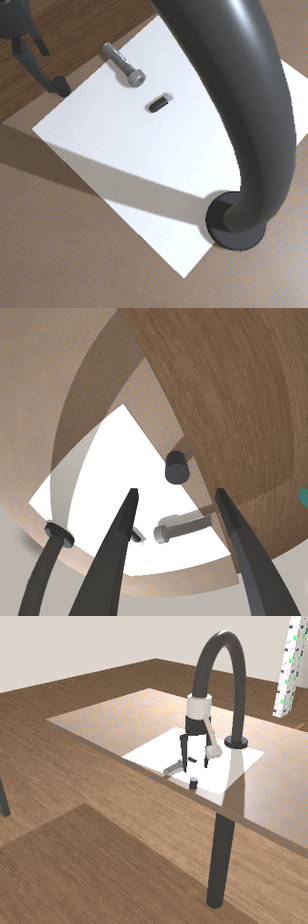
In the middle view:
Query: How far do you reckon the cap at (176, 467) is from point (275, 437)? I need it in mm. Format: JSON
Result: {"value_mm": 1431}
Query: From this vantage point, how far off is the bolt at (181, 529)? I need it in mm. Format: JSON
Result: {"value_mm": 200}
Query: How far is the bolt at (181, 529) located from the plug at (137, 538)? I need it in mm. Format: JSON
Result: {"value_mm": 92}
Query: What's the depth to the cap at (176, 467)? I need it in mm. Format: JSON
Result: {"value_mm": 138}
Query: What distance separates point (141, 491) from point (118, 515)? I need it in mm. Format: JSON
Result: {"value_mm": 112}
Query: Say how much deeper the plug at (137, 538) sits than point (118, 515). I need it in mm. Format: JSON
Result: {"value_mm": 155}
